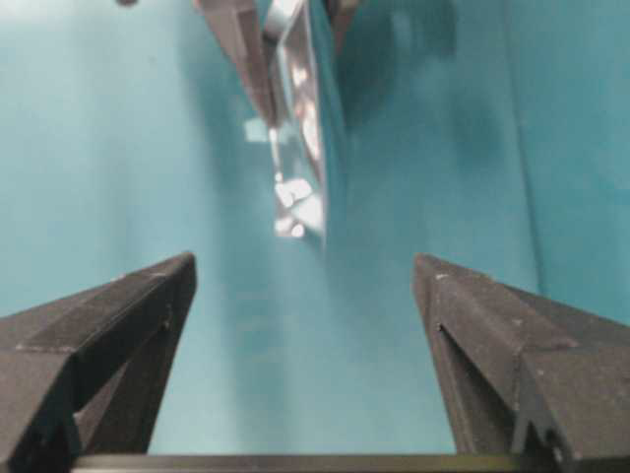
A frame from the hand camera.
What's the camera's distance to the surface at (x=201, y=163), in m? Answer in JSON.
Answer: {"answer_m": 0.375}
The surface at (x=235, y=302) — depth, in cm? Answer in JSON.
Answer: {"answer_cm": 37.6}
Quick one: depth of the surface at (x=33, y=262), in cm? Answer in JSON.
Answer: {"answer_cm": 37.5}
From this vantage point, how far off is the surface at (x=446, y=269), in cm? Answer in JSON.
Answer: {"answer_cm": 13.3}
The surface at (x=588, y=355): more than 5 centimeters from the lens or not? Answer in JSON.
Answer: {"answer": true}
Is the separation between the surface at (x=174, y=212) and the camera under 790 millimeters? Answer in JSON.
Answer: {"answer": true}
